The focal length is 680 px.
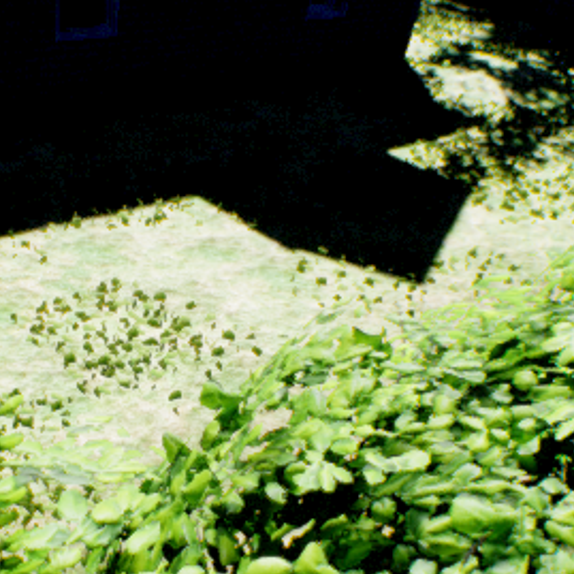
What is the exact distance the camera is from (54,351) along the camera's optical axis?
17.7 feet

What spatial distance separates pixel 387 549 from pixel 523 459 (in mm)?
1096

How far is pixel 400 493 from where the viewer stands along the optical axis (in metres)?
1.94

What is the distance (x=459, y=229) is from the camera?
353 inches

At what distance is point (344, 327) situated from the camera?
250 cm

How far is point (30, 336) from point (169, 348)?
1.18 meters

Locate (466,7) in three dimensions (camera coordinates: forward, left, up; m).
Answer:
(23.83, -5.09, 8.28)

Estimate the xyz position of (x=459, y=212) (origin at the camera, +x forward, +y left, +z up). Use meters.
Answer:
(9.44, -2.05, 0.85)

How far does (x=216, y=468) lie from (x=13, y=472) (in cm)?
290

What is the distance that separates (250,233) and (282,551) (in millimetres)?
6226

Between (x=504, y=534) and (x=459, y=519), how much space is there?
0.08 m

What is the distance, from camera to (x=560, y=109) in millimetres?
13707

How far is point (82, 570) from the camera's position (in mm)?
3675

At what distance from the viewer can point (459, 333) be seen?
9.93ft

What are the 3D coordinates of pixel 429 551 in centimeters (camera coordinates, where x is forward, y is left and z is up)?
(183, -36, -70)

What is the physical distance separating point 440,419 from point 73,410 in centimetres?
343

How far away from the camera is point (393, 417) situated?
2.43m

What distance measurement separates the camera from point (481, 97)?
13.8 meters
